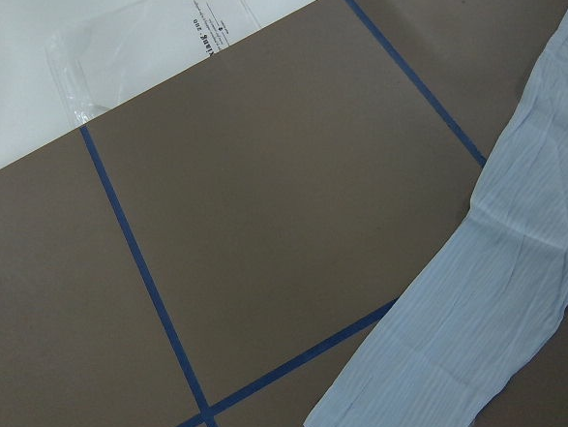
(1) Tell me the distance from the camera to the spot at <309, 224>. (Unit: mm) Answer in JSON.
Solution: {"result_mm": 520}
(2) Work out which of the spot at <558, 194> and the spot at <413, 49> is closer to the camera. Answer in JSON.
Solution: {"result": "spot at <558, 194>"}
(3) I need to know: is the spot at <59, 207> over 300mm from the camera? Answer in JSON.
Solution: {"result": true}
(4) Please tell me the depth of the spot at <421, 375> as seen from the camera. (Unit: mm) Answer in JSON.
Solution: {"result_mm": 455}
